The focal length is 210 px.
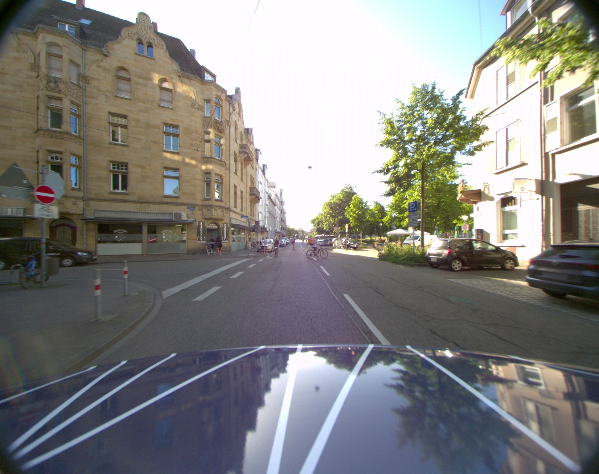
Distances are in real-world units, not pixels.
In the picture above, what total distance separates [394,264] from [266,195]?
121 feet

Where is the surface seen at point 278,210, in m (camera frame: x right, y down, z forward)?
(-7.82, -10.38, 75.40)

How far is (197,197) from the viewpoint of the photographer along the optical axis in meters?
19.1

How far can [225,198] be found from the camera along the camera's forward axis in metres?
21.6

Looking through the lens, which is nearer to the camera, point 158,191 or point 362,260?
point 362,260

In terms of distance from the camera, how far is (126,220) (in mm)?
16139

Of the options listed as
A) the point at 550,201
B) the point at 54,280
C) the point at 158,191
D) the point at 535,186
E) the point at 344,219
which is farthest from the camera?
the point at 344,219

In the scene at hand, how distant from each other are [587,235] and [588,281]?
8.77 m

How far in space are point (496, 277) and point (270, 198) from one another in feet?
157

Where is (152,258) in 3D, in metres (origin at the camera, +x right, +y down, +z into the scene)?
(-12.14, 1.55, 17.19)

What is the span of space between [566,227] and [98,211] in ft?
95.5

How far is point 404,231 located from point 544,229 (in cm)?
2628

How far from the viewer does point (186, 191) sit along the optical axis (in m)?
18.7

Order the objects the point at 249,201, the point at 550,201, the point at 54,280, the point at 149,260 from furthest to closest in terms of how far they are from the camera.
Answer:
1. the point at 249,201
2. the point at 149,260
3. the point at 550,201
4. the point at 54,280

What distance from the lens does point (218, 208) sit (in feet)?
65.8

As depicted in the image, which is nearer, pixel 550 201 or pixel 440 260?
pixel 440 260

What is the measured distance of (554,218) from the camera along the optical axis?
10241 mm

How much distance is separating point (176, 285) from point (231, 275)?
93.6 inches

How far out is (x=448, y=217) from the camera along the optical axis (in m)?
29.6

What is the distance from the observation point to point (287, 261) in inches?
593

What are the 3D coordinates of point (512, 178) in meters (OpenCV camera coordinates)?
(12.31, -3.52, 12.19)

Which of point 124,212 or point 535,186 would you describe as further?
point 124,212

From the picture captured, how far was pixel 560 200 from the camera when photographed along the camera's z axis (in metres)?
10.2
